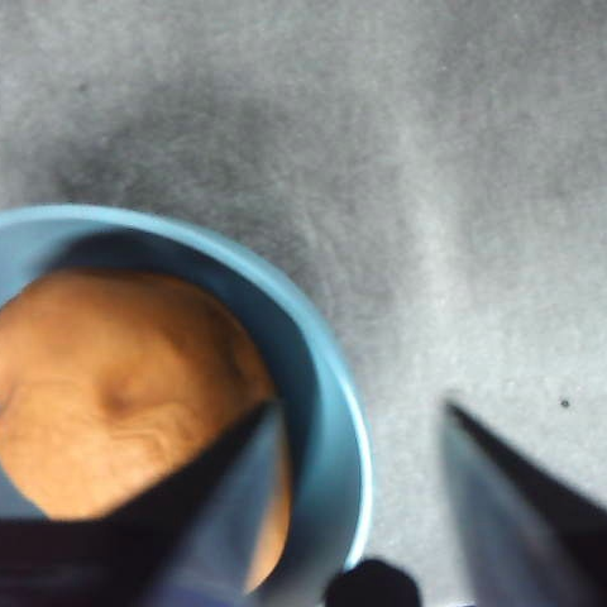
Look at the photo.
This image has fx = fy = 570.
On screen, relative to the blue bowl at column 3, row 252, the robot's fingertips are lower.
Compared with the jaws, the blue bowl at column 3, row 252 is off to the left.
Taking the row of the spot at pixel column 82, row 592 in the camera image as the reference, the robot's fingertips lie above it.
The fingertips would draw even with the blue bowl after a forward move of 1.0 centimetres.
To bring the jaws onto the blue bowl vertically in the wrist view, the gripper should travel 3.6 centimetres up.
